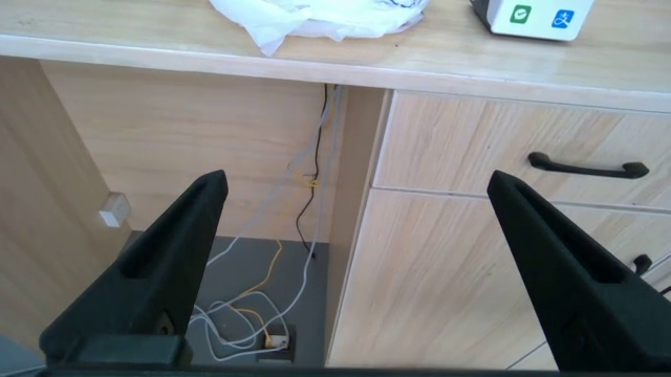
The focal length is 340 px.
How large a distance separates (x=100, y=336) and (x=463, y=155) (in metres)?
0.38

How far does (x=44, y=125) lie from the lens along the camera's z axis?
0.88m

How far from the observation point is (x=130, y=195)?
3.859 ft

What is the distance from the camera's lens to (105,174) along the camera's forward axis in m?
1.11

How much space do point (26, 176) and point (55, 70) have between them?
0.27 m

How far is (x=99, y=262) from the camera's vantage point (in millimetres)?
1127

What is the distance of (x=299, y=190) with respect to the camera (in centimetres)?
113.2

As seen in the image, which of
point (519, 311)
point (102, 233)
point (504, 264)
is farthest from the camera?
point (102, 233)

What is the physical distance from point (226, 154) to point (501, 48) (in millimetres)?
829

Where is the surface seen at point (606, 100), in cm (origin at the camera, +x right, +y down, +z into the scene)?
(25.8, -9.3, 33.8)

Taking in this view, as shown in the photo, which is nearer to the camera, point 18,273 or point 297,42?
point 297,42

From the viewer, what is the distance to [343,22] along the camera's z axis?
0.30 m

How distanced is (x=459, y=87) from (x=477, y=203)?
6.82 inches

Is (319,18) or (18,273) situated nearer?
(319,18)

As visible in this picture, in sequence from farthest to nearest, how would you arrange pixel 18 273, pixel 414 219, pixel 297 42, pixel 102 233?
pixel 102 233 > pixel 18 273 > pixel 414 219 > pixel 297 42

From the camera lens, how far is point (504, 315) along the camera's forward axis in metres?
0.67

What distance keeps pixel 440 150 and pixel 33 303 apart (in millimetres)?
1071

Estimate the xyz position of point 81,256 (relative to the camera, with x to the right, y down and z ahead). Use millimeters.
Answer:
(-759, 176, 1041)

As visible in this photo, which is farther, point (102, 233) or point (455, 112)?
point (102, 233)

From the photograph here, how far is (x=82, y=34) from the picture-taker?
319mm

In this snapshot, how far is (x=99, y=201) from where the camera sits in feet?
3.60

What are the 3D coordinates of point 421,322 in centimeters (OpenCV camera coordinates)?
(16.8, 24.9, 69.9)

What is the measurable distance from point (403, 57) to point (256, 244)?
3.519ft
